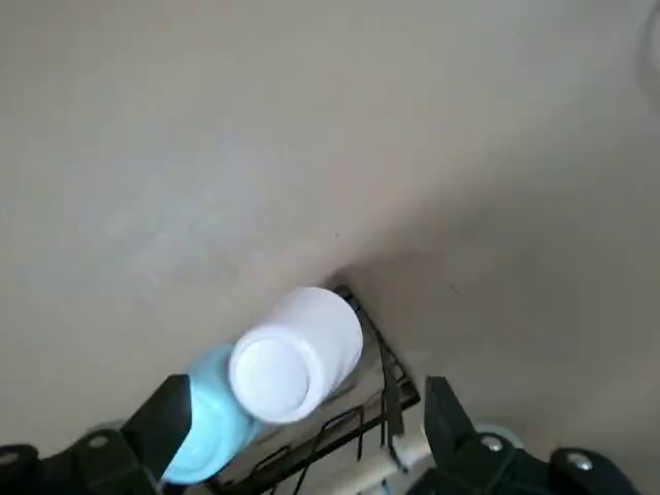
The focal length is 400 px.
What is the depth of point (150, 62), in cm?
36.5
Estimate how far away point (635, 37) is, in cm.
34.6
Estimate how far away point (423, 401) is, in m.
0.40
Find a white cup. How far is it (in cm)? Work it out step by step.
Location: (290, 361)
Opposite edges: (263, 323), (331, 391)
Size in the image = √((331 - 263)² + (391 - 323)²) = 96 px
True size ≈ 5.6 cm
Depth = focal length × true size / size in the image = 400 × 5.6 / 96 = 23.3 cm
